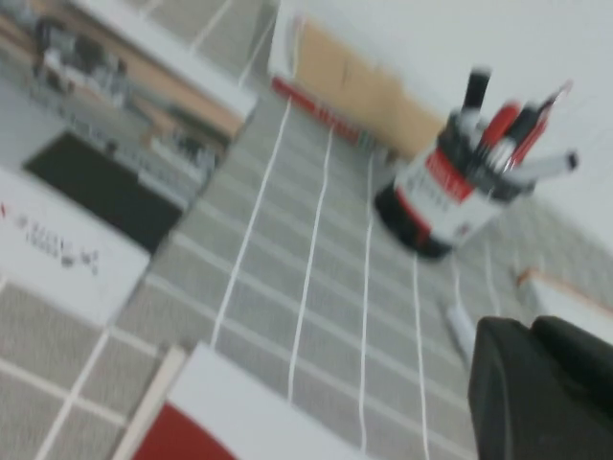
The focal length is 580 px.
(1) How far back from the lens is the spot at (x=239, y=218)? Answer in centimetres.
Solution: 38.4
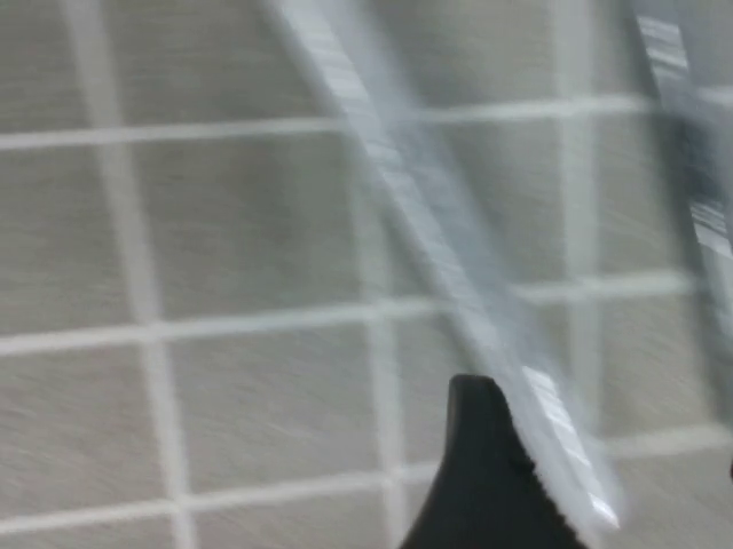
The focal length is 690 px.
(2) How far back from the lens is the pen @ (x=458, y=263)? Answer in centimetres.
Solution: 15.2
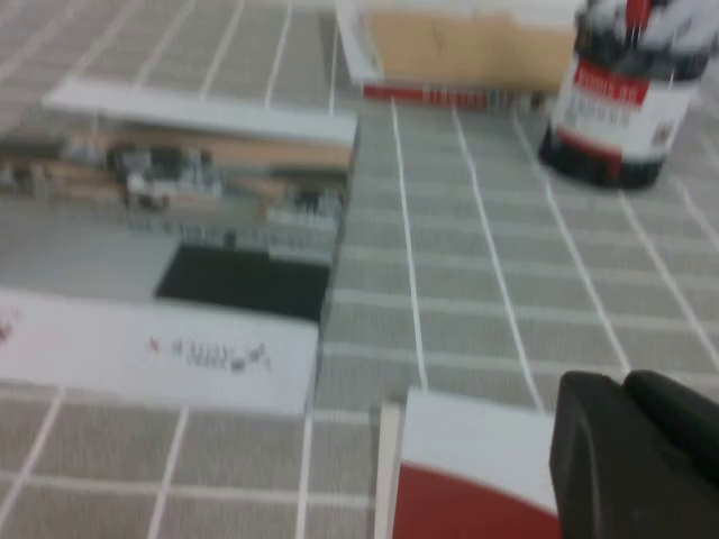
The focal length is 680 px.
(3) How far back from the lens is the spot at (x=482, y=473)? Answer in centimetres.
Solution: 25.9
